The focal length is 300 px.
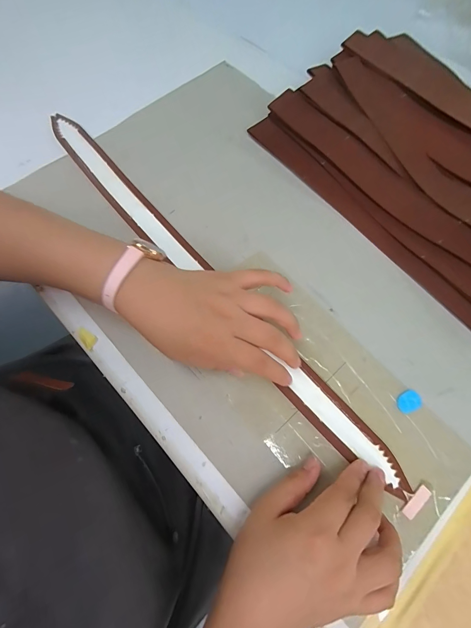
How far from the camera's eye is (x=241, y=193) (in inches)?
14.07

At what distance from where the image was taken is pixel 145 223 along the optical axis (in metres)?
0.346

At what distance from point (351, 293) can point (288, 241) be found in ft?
0.288

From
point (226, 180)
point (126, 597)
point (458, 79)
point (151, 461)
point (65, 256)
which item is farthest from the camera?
point (458, 79)

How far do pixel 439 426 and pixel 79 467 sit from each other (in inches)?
12.13

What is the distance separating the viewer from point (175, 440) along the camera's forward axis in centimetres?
27.3

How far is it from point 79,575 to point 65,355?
279 millimetres

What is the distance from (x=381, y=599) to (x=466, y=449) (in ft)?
0.470

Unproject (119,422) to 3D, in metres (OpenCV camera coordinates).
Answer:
(-0.124, 0.116, 0.325)

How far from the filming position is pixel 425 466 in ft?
0.877

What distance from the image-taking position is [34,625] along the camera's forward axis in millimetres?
145

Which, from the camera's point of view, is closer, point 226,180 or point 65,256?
point 65,256

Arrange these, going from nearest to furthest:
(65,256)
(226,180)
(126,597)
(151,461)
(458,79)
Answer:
1. (126,597)
2. (65,256)
3. (151,461)
4. (226,180)
5. (458,79)

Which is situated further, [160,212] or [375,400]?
[160,212]

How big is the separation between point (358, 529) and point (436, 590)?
0.320 feet

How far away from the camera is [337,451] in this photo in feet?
0.888

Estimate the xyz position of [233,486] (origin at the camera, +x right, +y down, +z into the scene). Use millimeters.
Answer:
(-2, 149, 263)

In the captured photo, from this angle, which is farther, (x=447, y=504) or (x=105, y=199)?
(x=105, y=199)

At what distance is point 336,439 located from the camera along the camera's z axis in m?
0.272

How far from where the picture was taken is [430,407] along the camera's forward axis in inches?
11.13

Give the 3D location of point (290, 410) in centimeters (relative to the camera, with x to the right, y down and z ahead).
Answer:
(5.0, 8.8, 28.0)

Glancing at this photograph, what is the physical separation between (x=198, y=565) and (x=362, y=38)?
66.1cm

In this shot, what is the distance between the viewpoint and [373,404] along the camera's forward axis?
0.927 feet
